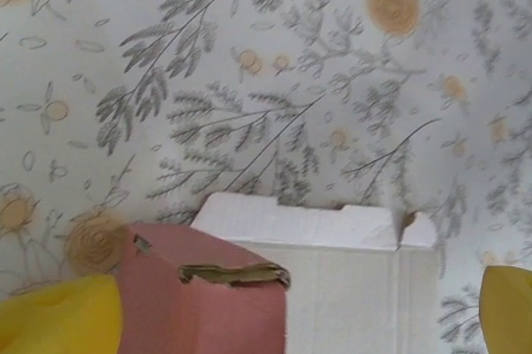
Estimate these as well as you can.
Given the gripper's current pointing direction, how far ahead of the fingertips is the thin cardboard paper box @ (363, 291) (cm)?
12.9
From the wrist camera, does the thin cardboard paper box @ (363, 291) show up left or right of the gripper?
right
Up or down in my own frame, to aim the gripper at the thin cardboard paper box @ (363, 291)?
down
